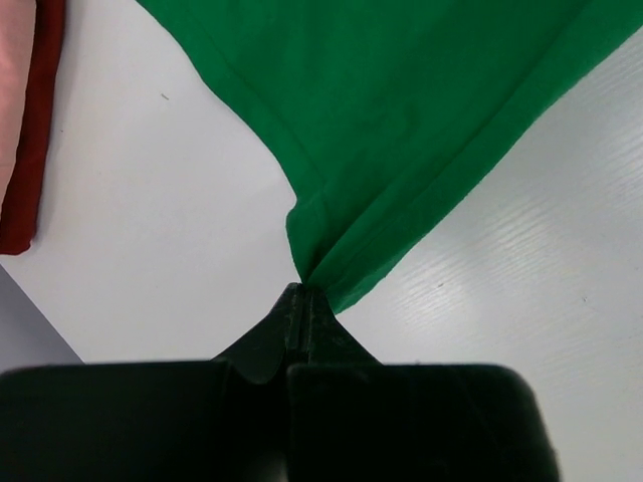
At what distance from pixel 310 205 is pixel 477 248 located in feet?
0.35

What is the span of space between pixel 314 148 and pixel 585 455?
27.2 cm

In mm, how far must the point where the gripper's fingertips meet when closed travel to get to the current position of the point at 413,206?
100

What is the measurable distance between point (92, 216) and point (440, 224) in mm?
286

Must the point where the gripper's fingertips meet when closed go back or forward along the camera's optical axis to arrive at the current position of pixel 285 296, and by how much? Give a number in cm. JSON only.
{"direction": "back", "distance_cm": 2.2}

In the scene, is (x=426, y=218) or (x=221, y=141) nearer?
(x=426, y=218)

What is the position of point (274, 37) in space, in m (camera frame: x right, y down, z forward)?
(-0.029, -0.124, 0.231)

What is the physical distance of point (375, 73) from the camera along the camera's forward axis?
0.715 ft

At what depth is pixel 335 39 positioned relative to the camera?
0.22 meters

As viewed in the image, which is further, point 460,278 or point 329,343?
point 460,278

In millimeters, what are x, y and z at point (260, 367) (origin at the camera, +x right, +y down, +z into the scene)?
(-12, 22, 73)

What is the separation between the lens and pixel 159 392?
0.107 feet

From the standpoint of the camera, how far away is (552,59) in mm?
184

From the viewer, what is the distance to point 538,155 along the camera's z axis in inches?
8.36

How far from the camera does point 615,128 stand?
0.648 ft

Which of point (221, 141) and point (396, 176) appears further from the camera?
point (221, 141)

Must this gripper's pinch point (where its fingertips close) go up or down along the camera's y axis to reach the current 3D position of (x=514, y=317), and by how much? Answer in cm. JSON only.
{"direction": "down", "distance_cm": 2.9}

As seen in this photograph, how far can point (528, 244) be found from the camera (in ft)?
0.75

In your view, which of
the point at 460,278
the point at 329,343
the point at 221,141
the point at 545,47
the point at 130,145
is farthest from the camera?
the point at 130,145

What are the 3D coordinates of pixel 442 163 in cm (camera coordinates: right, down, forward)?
(6.5, -4.6, 21.5)

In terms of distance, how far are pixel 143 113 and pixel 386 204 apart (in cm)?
19.2

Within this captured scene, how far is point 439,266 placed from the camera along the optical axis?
25.1 cm

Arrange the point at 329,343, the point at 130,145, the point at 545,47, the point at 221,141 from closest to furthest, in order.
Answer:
the point at 329,343
the point at 545,47
the point at 221,141
the point at 130,145

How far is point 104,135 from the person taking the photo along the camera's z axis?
0.30m

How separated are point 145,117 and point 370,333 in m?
0.23

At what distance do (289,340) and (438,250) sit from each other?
17.8 centimetres

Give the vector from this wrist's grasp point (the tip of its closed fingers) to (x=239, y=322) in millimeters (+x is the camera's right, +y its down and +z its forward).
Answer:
(-63, 46, 171)
